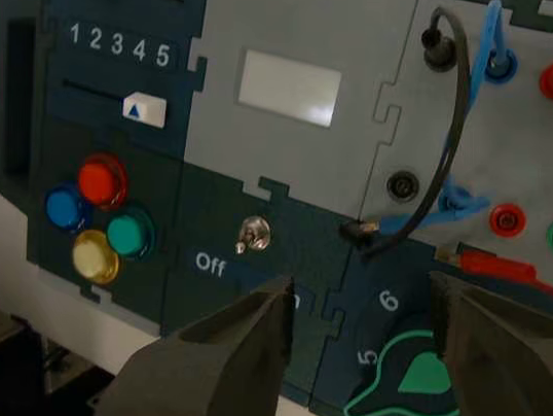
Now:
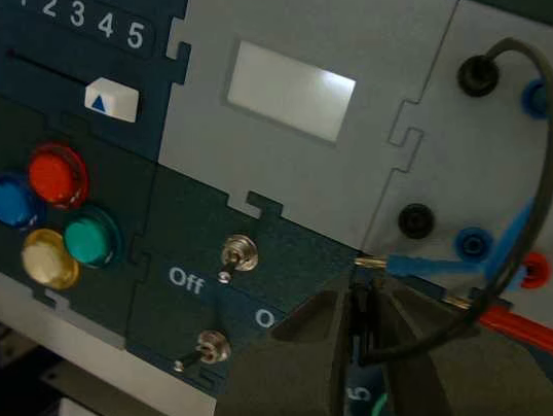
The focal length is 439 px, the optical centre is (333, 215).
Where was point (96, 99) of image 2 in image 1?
[132, 108]
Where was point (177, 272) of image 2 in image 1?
[202, 257]
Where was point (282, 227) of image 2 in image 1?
[289, 205]
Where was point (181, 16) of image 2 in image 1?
[198, 36]
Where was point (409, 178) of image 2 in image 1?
[393, 149]
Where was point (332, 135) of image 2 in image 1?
[326, 120]
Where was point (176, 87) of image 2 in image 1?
[196, 93]
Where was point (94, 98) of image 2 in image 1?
[130, 107]
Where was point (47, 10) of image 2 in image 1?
[94, 44]
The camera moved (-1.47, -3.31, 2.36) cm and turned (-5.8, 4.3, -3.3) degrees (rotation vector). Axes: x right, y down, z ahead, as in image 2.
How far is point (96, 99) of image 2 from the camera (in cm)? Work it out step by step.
Same point in image 1: (132, 108)
Lens distortion: small
Without the rotation = (132, 108) rotated by (5.8, -4.3, 3.3) degrees = (92, 41)
Shift in y = 41 - 99 = -58 px
Pixels from centre = 41 - 215 = -174 px
Depth = (focal length · move down - pixels from centre · move ahead) / shift = (439 · (-3.31) - (-174) · 2.36) / (-58) = (-1453.09 - (-410.64)) / (-58) = -1042.45 / (-58) = 18.0 cm
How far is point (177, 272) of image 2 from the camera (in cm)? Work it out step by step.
Same point in image 1: (202, 257)
Lens distortion: small
Without the rotation = (202, 257) rotated by (5.8, -4.3, 3.3) degrees = (165, 204)
Shift in y = 204 - 272 = -68 px
Pixels from centre = 204 - 215 = -11 px
Depth = (focal length · move down - pixels from centre · move ahead) / shift = (439 · (-3.31) - (-11) · 2.36) / (-68) = (-1453.09 - (-25.96)) / (-68) = -1427.13 / (-68) = 21.0 cm
